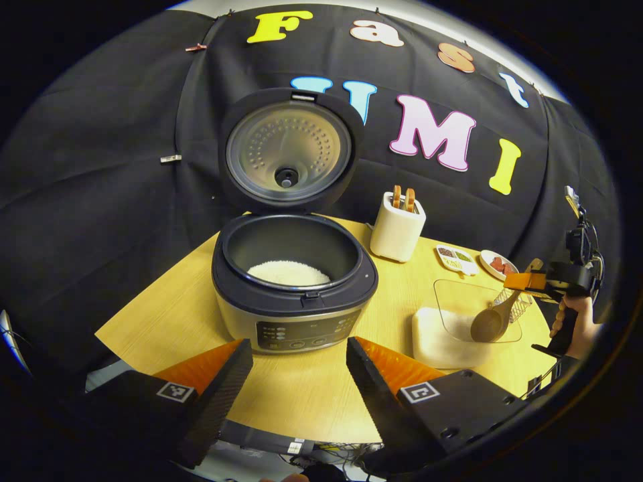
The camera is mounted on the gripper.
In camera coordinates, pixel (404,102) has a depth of 60.8 centimeters.
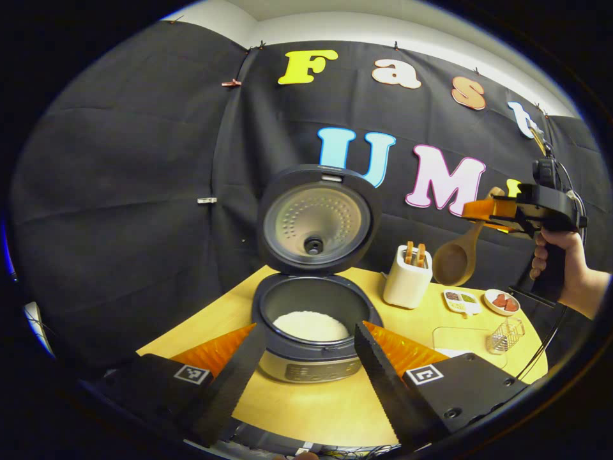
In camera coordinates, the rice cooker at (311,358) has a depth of 23.1 centimeters.
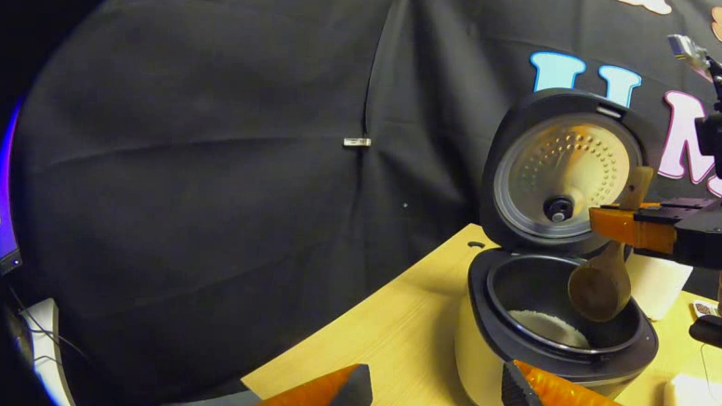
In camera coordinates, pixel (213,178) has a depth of 62.3 centimeters.
